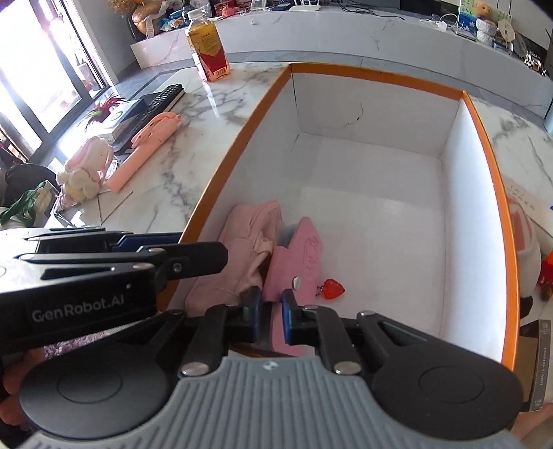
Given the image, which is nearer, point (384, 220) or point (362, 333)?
point (362, 333)

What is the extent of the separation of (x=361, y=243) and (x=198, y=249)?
18.3cm

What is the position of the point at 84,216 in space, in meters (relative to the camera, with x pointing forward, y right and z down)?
(0.365, -0.327, -0.030)

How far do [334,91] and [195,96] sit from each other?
0.346 meters

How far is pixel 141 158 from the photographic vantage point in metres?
0.389

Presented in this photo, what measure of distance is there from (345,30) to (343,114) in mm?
1478

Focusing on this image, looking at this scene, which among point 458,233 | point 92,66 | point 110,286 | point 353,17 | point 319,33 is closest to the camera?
point 110,286

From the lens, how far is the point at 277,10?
4.152 ft

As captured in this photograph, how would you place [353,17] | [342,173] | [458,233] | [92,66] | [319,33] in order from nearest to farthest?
[458,233] < [342,173] < [353,17] < [319,33] < [92,66]

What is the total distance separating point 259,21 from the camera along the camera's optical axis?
1.328 meters

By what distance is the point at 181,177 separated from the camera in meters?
0.361

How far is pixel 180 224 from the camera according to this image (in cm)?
31.7

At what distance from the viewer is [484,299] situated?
0.134m

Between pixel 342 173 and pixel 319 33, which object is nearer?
pixel 342 173

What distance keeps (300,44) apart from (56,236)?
1842 mm

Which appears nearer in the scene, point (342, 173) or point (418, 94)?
point (418, 94)

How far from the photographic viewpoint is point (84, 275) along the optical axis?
6.7 cm

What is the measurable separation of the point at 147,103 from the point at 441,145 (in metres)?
0.569

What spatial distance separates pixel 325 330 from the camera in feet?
0.263

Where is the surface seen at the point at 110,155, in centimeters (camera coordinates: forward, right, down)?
(38.0, -28.8, -13.7)

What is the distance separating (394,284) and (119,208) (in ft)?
1.277

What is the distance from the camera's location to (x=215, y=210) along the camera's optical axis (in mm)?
189

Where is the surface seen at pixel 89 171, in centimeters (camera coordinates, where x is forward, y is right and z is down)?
(35.8, -31.7, -10.8)
